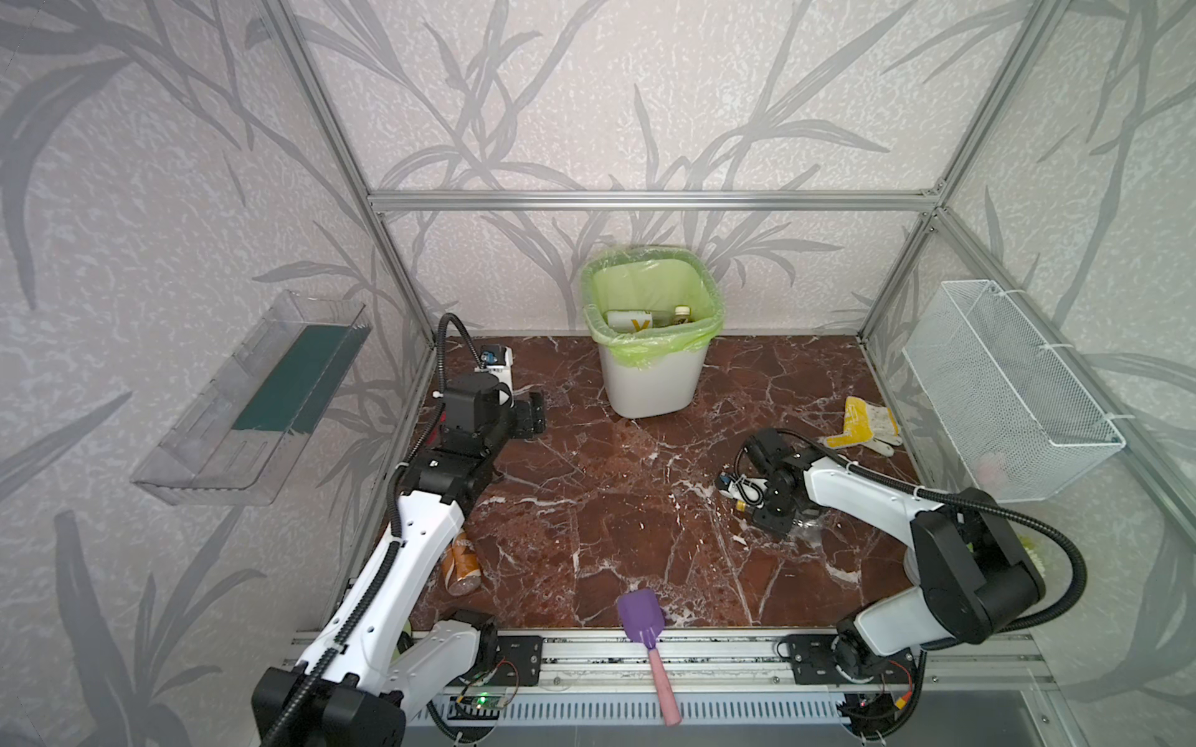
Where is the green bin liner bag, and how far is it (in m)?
(659, 281), 1.008 m
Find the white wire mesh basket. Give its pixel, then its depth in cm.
(1034, 443), 62.5 cm
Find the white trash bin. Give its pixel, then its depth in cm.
(630, 391), 97.7 cm
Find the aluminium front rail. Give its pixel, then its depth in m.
(576, 662), 0.765 m
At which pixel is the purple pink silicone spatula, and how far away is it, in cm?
(641, 615), 78.7 cm
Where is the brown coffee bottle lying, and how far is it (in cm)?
(464, 564), 80.7 cm
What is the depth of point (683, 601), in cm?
81.7
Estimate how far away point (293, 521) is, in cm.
78.6
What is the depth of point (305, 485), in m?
0.818
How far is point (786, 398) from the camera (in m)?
1.109
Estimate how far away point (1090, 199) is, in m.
0.686
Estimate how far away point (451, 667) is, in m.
0.593
